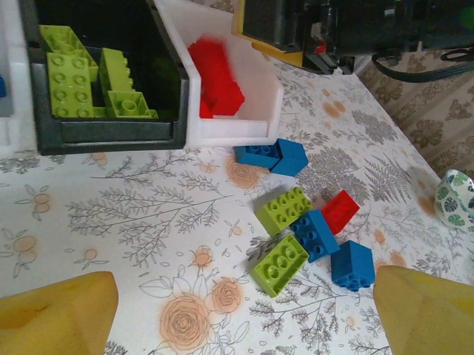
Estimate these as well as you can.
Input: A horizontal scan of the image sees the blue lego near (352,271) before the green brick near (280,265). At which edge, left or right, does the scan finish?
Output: left
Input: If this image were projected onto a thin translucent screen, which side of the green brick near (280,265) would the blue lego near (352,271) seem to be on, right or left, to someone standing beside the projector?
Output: right
